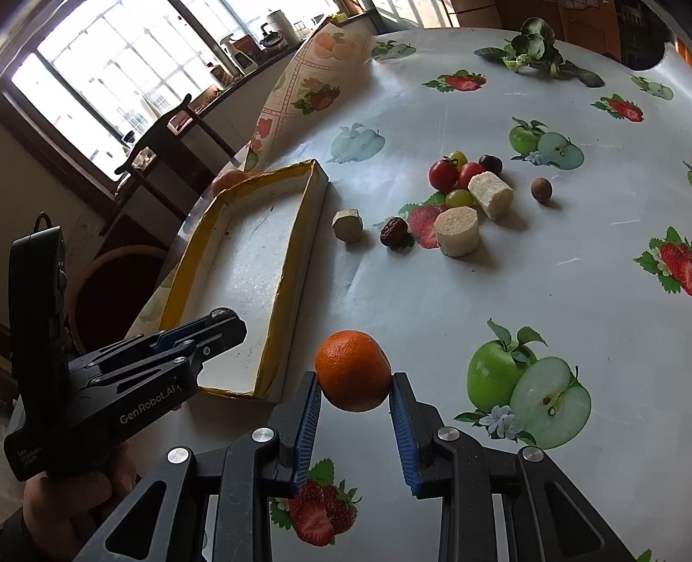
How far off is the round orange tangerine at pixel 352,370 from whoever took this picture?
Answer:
10.2 cm
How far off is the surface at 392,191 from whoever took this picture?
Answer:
30.9 cm
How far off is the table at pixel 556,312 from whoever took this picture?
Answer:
16.5 cm
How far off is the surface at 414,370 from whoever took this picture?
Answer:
19.3 cm
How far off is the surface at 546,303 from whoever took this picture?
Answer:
17.2 cm
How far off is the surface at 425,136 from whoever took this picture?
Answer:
32.4 cm
